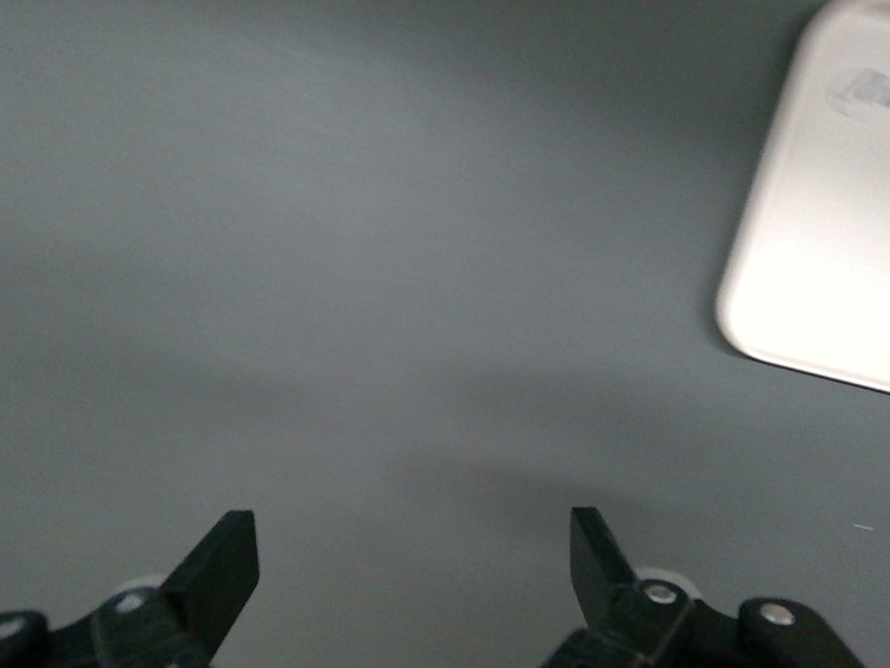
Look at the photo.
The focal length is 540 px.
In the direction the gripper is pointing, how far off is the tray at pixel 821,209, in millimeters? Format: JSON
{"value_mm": 183}
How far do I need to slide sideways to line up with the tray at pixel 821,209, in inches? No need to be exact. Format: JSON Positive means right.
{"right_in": 10}
